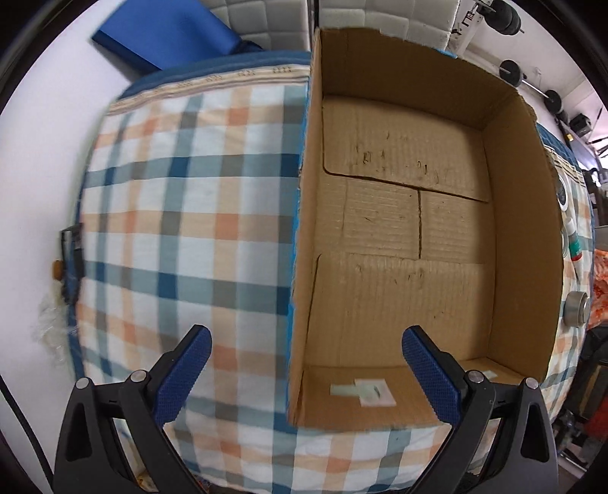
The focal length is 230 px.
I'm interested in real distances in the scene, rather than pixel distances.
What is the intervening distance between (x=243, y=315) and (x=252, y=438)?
18.8cm

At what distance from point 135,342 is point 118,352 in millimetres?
54

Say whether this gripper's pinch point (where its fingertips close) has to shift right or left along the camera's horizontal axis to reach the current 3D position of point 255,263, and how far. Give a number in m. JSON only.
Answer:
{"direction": "left", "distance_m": 0.062}

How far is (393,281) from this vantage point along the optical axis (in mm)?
275

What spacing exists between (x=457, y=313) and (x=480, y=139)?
28.1 centimetres

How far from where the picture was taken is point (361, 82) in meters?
0.245

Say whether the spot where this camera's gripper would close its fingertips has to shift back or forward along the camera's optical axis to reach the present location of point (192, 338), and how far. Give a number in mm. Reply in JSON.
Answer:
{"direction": "back", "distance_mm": 35}

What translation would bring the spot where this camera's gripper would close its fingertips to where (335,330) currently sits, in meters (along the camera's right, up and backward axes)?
(0.036, -0.052, -0.135)

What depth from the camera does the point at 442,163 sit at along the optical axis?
0.274 metres

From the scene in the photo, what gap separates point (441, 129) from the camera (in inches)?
10.75

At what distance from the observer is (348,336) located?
0.869ft

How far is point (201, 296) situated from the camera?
0.286 metres

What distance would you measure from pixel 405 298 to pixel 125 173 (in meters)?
0.496

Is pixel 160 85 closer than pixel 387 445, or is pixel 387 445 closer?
pixel 387 445

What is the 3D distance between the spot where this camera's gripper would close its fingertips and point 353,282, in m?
0.158

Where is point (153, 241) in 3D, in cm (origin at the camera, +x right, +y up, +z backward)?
(-22.7, 2.3, -29.7)

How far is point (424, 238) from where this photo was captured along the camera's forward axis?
0.917 feet

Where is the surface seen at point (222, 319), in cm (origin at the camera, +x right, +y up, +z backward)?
(-10.6, -8.0, -28.1)

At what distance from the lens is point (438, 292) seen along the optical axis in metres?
0.268

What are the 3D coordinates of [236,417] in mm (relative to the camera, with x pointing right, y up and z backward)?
(-95, -224, -258)

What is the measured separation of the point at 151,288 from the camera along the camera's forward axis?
11.26 inches

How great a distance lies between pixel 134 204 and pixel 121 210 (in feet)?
0.110

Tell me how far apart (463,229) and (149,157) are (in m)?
0.511
